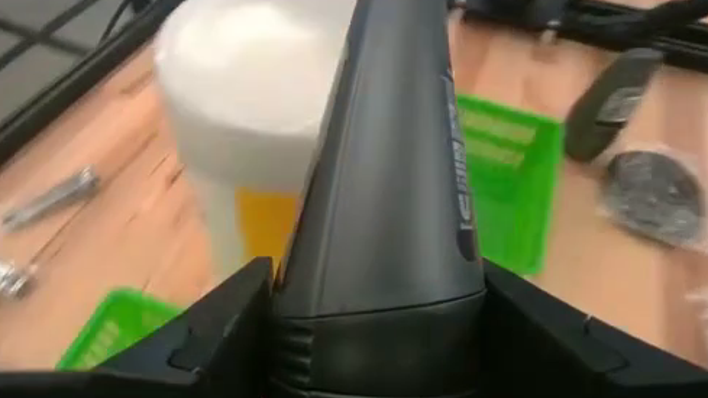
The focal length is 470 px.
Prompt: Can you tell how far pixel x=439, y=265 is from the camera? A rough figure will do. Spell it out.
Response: eight centimetres

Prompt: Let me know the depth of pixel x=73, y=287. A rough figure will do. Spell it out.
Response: thirty-three centimetres

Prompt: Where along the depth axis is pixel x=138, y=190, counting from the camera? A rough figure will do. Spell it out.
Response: thirty-nine centimetres

